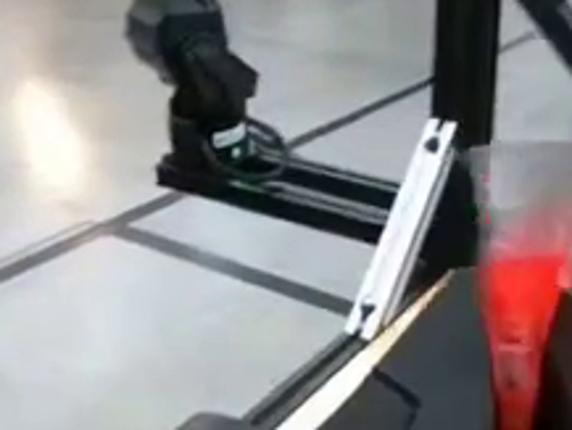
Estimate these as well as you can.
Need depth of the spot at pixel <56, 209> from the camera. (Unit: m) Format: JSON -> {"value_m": 2.60}
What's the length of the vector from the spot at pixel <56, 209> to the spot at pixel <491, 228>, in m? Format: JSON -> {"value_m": 2.60}
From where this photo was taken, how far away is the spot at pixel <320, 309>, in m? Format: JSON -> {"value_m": 2.07}
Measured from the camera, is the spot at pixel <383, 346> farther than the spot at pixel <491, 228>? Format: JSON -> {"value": true}
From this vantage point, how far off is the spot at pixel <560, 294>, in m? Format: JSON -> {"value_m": 0.09}
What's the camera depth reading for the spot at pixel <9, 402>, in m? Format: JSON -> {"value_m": 1.84}
